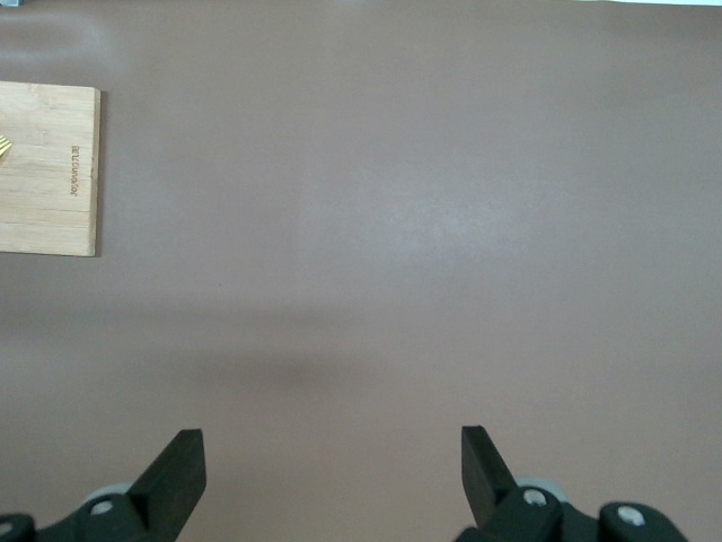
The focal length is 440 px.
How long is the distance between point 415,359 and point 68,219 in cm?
53.6

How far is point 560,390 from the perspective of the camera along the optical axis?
638 millimetres

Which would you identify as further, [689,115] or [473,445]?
[689,115]

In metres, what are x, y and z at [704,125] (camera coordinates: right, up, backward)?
(0.486, 0.209, -0.617)

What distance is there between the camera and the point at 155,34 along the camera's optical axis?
24.31 inches

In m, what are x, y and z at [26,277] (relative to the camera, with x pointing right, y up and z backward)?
(-0.496, -0.006, -0.636)

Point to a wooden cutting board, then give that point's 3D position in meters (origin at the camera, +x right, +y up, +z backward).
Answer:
(45, 169), at (-0.450, 0.145, -0.611)

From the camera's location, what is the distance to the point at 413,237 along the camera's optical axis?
62.9cm

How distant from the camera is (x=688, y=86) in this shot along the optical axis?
2.015 ft

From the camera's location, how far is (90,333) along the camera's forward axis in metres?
0.641

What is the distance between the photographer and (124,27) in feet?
2.025

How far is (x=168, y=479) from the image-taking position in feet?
0.396

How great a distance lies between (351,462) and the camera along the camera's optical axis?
2.123ft

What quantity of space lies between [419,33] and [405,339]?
437mm

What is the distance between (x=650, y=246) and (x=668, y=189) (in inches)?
3.38

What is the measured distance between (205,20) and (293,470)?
0.665m

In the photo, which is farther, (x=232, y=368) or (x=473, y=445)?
(x=232, y=368)
